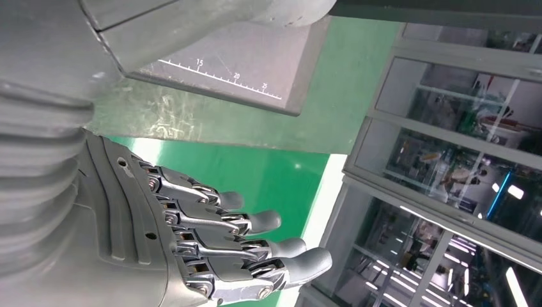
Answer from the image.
Query: Compute the depth of the spot at pixel (296, 33) in camera coordinates. (Unit: cm)
Result: 33.4cm
Query: What's the camera depth reading for the spot at pixel (262, 29) (cm)?
Result: 28.9cm
Query: distance from the spot at pixel (262, 29) to the spot at pixel (296, 33) (cm)?
Result: 6.1cm
